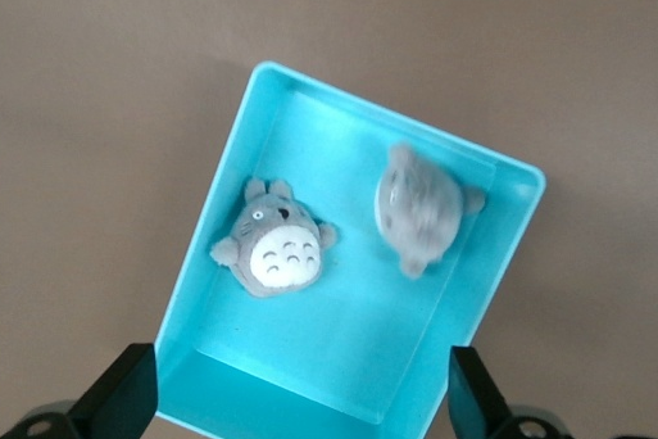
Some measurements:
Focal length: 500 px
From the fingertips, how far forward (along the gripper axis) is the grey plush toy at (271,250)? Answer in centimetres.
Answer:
27.1 centimetres
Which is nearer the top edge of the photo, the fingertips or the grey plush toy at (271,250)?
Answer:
The grey plush toy at (271,250)
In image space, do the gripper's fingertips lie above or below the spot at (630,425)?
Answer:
Above
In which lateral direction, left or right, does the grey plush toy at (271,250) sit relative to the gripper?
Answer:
Left
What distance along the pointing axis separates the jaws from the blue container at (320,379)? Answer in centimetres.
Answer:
34.7 centimetres
